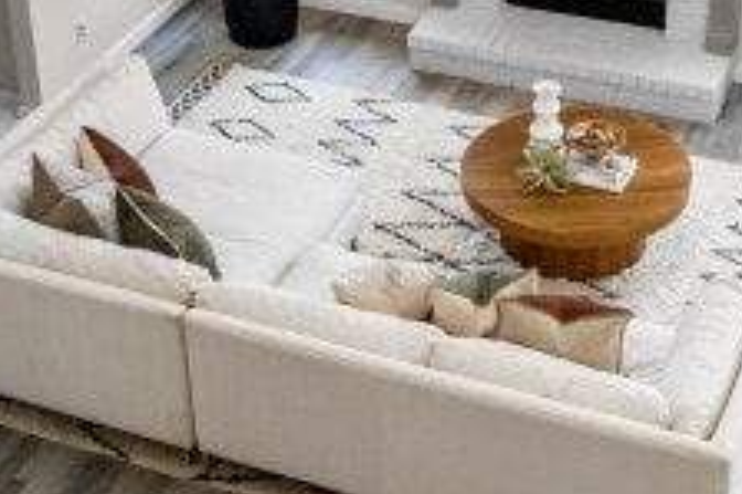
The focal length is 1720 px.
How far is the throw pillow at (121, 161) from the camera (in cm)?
706.6
